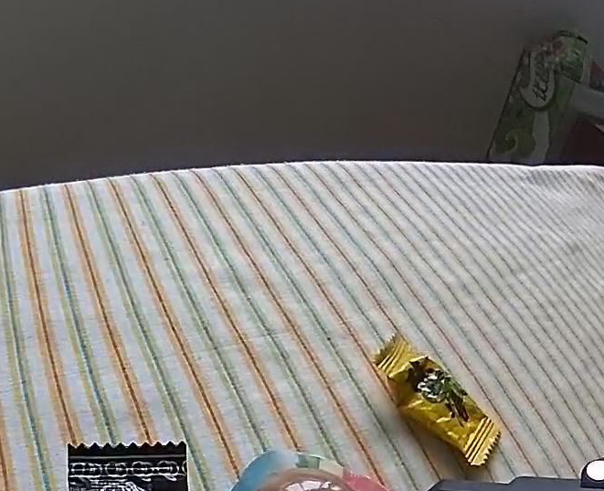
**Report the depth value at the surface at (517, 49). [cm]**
Around 85.3 cm

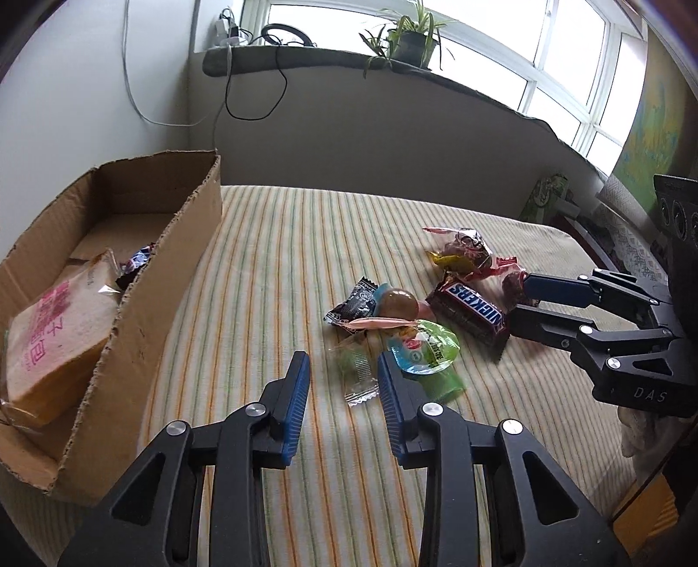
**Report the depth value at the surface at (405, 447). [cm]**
Around 6.8 cm

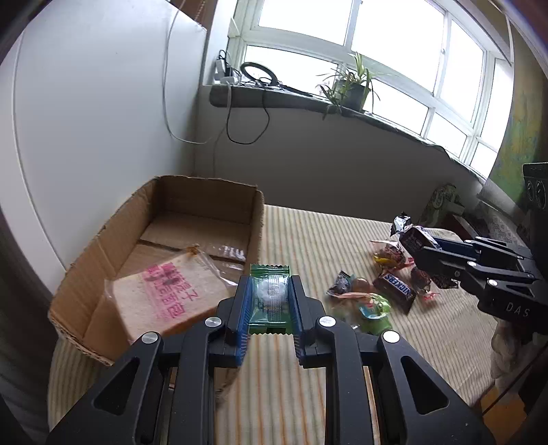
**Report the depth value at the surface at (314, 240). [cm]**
Around 32.4 cm

